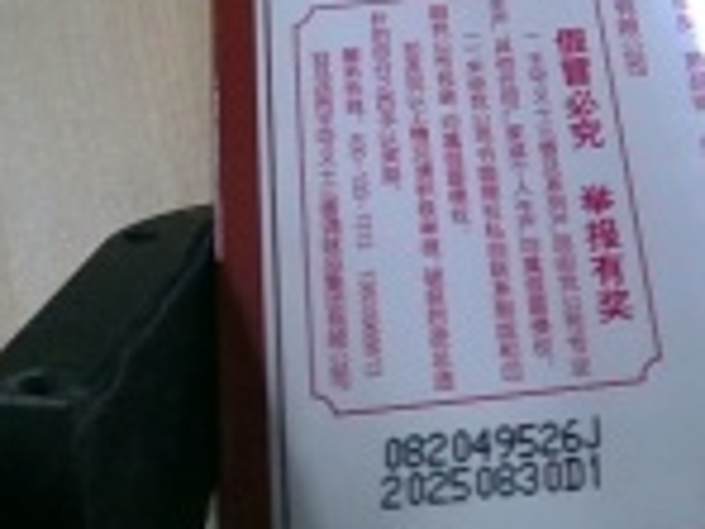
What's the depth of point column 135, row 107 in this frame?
Its depth is about 123 mm.
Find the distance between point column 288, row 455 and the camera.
78 mm, roughly.
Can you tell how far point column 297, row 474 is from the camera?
Estimated at 77 mm.
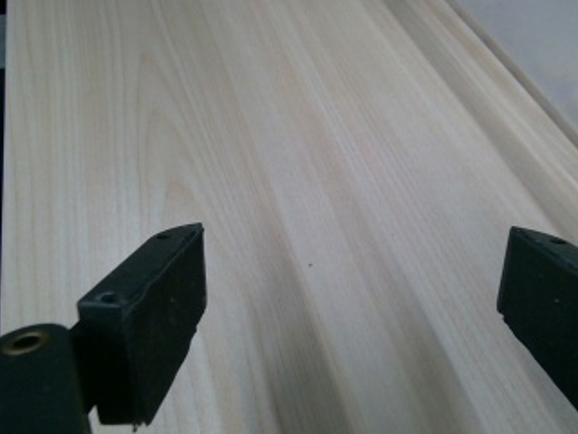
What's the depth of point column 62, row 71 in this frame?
Its depth is about 208 mm.
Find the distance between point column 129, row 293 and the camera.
69 mm, roughly.
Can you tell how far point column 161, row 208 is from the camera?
Estimated at 161 mm.
